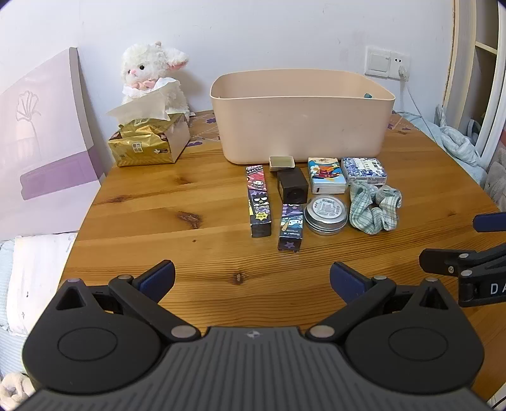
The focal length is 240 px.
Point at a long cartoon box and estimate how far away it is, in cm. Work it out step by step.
Pixel: (258, 199)
Opposite edges: (248, 202), (268, 200)
Size in pixels = sqrt((268 - 248)^2 + (202 - 200)^2) = 20 px
Physical size: about 2.4 cm
Depth = focal length * physical size / size in pixels = 240 * 2.4 / 20 = 28.8 cm
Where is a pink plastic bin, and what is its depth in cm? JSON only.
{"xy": [300, 126], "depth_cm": 31.4}
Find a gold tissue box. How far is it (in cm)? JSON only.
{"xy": [149, 142], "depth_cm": 37.5}
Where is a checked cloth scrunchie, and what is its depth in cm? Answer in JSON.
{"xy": [375, 205], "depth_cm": 27.5}
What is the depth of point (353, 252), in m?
0.245
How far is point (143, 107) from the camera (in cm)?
36.0
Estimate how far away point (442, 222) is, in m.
0.260
